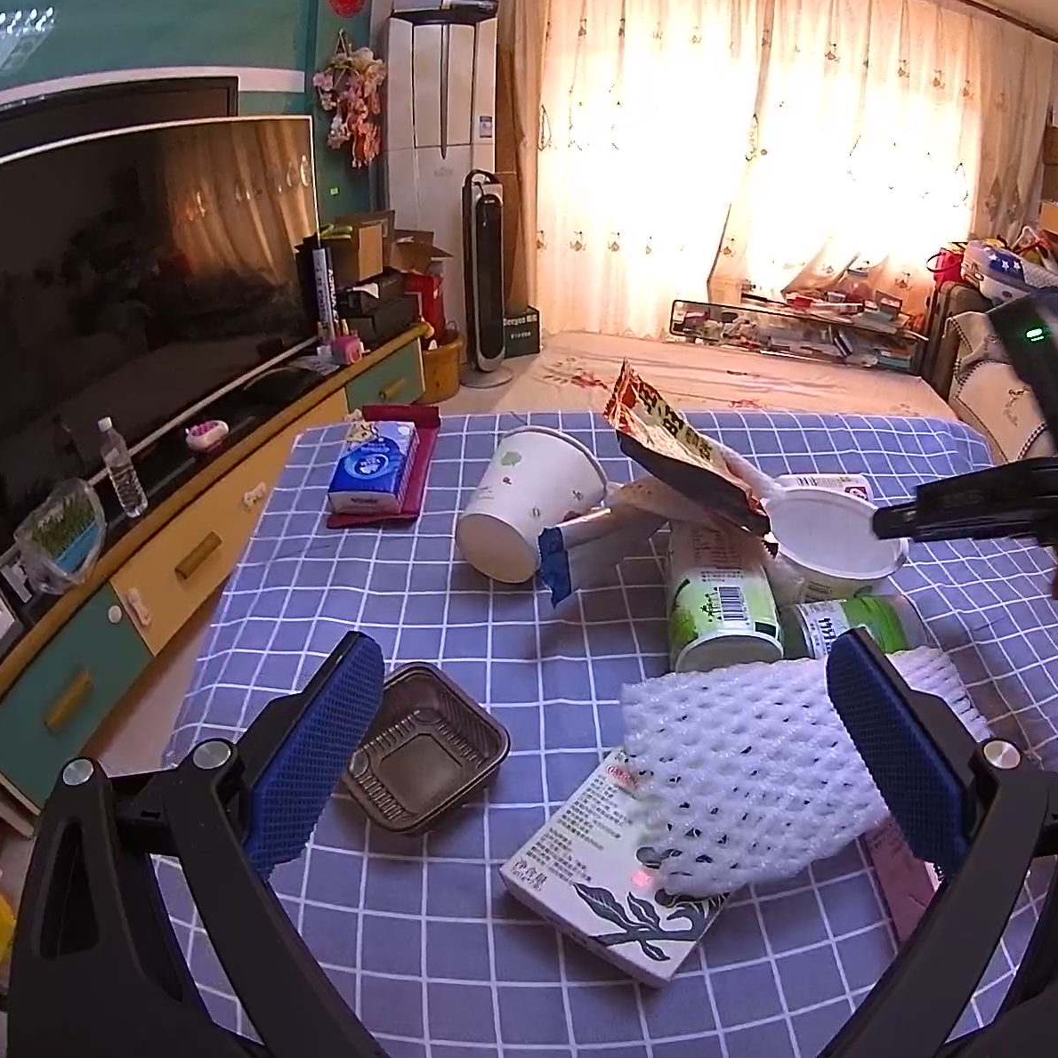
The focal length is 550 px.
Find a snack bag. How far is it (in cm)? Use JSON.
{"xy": [675, 455], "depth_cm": 26.2}
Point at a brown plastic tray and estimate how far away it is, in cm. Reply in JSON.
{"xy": [424, 744], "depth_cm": 22.5}
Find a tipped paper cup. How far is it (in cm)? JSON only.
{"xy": [523, 508], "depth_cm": 30.2}
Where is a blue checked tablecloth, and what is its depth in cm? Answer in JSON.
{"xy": [424, 924], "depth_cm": 15.2}
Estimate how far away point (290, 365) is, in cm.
156.2
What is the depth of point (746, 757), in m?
0.172
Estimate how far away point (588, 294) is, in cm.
274.0
